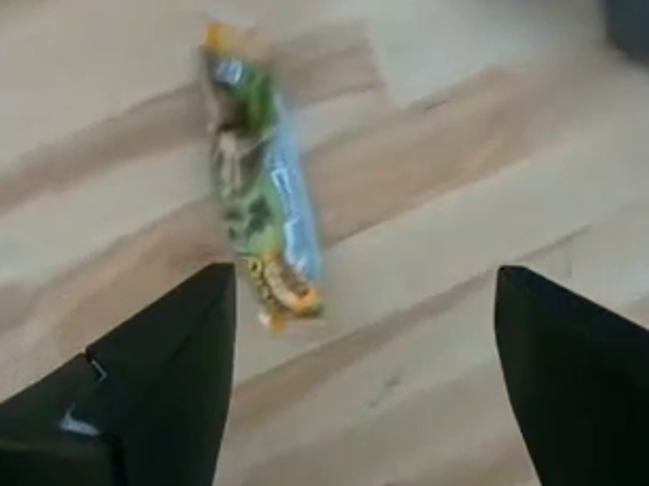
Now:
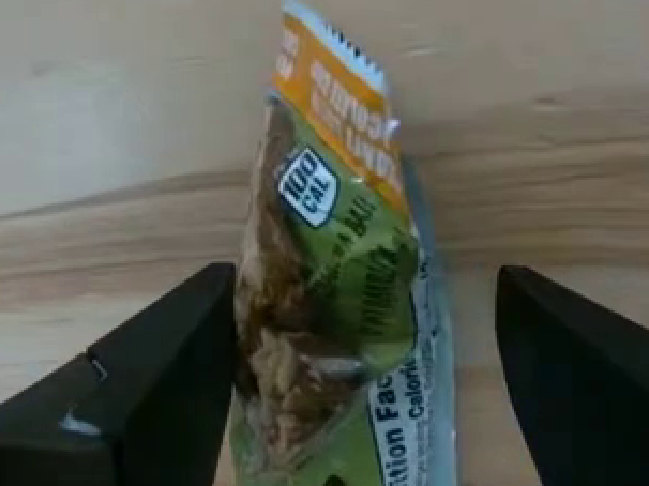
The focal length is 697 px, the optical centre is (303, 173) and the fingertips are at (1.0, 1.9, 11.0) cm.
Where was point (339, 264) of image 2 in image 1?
[247, 94]
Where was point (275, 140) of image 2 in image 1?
[209, 59]
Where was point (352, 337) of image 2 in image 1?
[256, 126]
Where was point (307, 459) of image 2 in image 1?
[248, 191]
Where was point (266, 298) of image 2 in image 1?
[222, 121]
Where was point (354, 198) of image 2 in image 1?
[249, 68]
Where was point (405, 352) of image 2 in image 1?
[279, 136]
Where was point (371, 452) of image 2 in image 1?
[274, 184]
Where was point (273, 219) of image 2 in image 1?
[219, 88]
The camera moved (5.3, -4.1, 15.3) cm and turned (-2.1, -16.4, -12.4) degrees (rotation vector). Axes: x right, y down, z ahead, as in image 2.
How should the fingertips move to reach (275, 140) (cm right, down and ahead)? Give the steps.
Match in image 1: (209, 59)
Lens distortion: small
With the camera's turn undone = (209, 59) rotated by (2.1, 16.4, 12.4) degrees = (438, 36)
Shift in x = 438 - 275 = 163 px
Pixels from centre = 438 - 303 = 135 px
Depth = (focal length · move right - pixels from centre · move ahead) / shift = (697 · 5.3 - 135 · 15.3) / 163 = (3694.1 - 2065.5) / 163 = 1628.6 / 163 = 10.0 cm
Right of the camera = (x - centre x) · depth / focal length = (275 - 303) · 10.0 / 697 = -0.4 cm
Down from the camera = (y - centre y) · depth / focal length = (140 - 173) · 10.0 / 697 = -0.5 cm
From the fingertips = (right, down, depth) - fingertips = (-0.4, -0.5, 10.0) - (1.0, 1.9, 11.0) = (-1.4, -2.4, -1.0) cm
Between the fingers? no
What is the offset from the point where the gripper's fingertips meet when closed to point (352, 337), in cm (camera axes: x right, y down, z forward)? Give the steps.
Match in image 1: (256, 126)
Lens distortion: small
With the camera's turn undone = (256, 126) rotated by (2.1, 16.4, 12.4) degrees = (471, 112)
Shift in y = 112 - 337 = -225 px
Pixels from centre = 112 - 173 = -61 px
Depth = (focal length · move down - pixels from centre · move ahead) / shift = (697 · (-4.1) - (-61) · 15.3) / (-225) = (-2857.7 - (-933.3)) / (-225) = -1924.4 / (-225) = 8.6 cm
Right of the camera = (x - centre x) · depth / focal length = (352 - 303) · 8.6 / 697 = 0.6 cm
Down from the camera = (y - centre y) · depth / focal length = (337 - 173) · 8.6 / 697 = 2.0 cm
From the fingertips = (right, down, depth) - fingertips = (0.6, 2.0, 8.6) - (1.0, 1.9, 11.0) = (-0.4, 0.1, -2.4) cm
Between the fingers? yes
